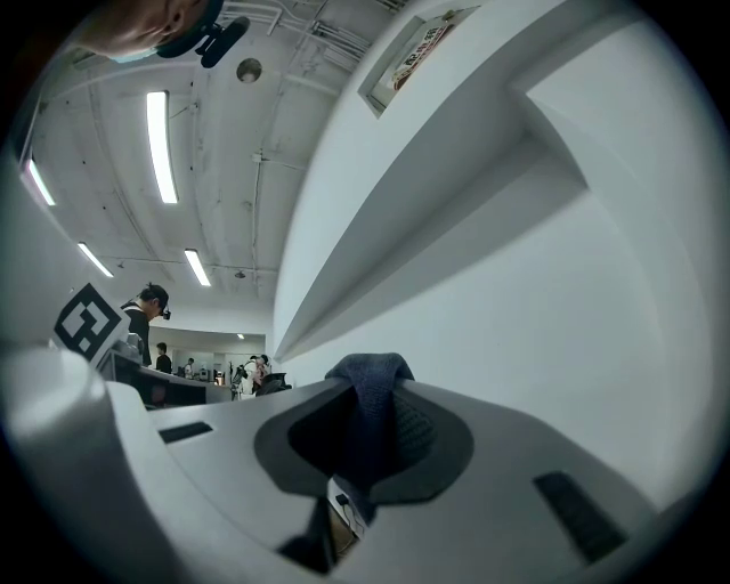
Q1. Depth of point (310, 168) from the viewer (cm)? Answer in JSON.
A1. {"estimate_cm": 115.1}

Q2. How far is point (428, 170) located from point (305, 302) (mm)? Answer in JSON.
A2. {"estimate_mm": 669}

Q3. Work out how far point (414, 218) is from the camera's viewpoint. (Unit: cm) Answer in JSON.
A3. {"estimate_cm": 36.8}

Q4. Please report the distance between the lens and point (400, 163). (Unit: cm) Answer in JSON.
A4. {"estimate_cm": 24.4}

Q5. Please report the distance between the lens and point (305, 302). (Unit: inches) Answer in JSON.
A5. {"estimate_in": 29.0}

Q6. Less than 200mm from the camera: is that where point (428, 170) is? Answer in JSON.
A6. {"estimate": false}

